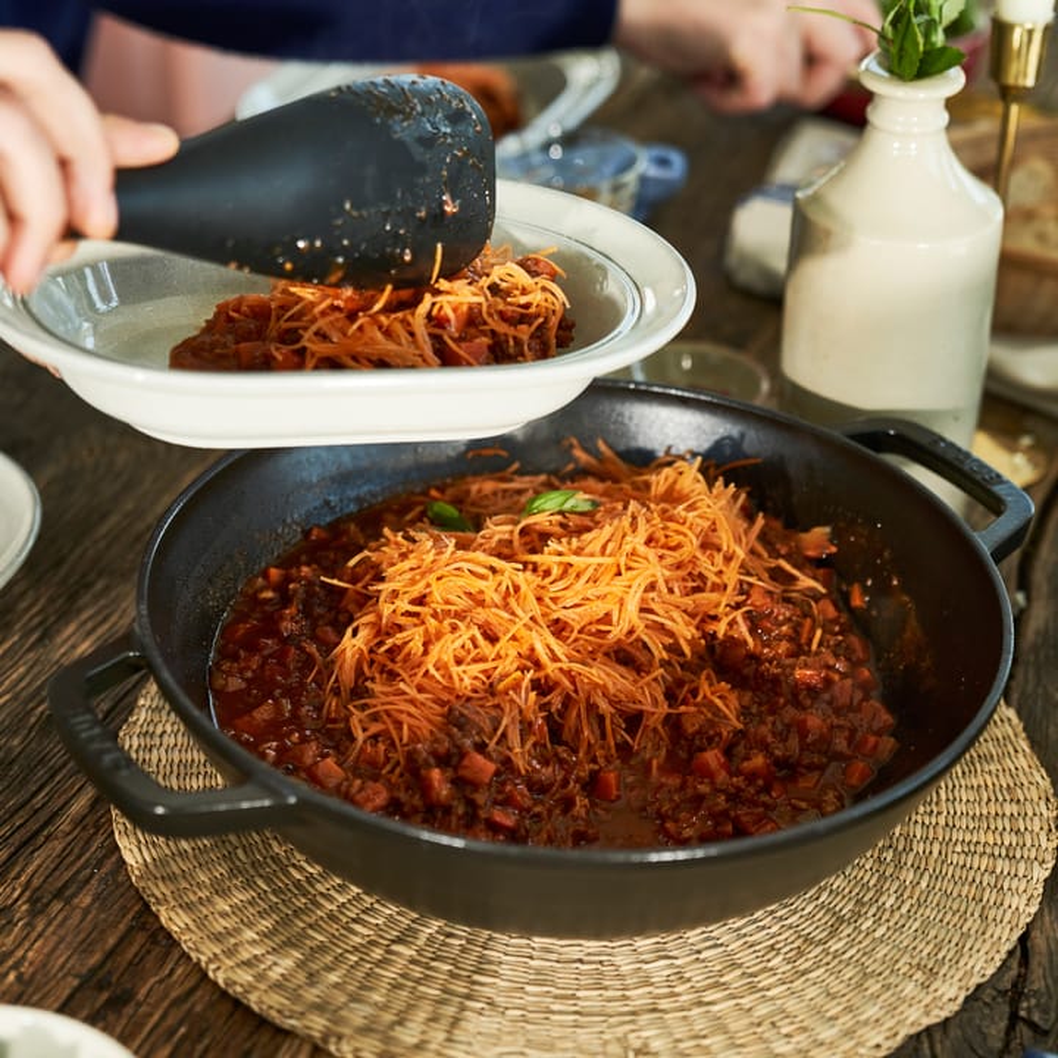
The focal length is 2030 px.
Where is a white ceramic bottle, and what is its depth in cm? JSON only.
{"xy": [892, 271], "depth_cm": 92.4}
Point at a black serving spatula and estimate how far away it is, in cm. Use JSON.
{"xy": [328, 187], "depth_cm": 73.5}
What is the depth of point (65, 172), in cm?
69.1
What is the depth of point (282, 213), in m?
0.730
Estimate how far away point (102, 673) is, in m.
0.733
